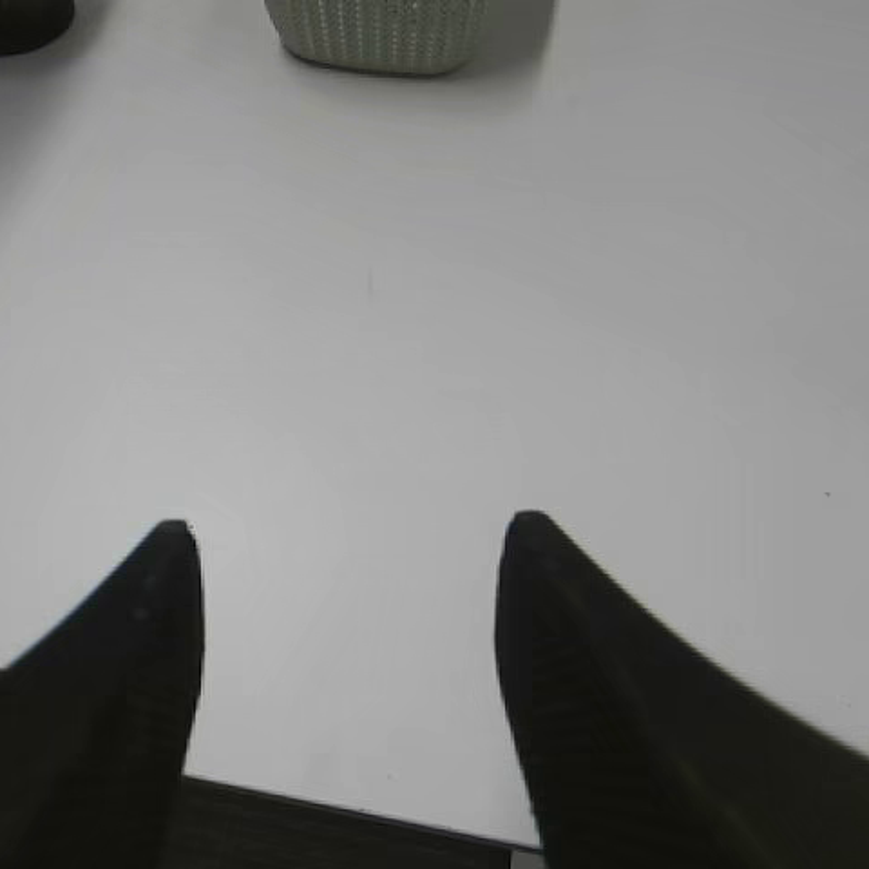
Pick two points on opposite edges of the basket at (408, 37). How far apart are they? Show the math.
True size ≈ 11.2 cm
Edges: (281, 38), (478, 38)
Size in the image = 478 - 281 = 197 px
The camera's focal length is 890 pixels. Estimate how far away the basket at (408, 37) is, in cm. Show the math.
Depth = focal length · true size / size in the image = 890 · 11.2 / 197 = 50.6 cm
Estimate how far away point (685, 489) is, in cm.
37.4
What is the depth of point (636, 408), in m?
0.395
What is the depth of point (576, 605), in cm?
9.3
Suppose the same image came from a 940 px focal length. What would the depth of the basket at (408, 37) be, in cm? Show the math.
Depth = focal length · true size / size in the image = 940 · 11.2 / 197 = 53.4 cm
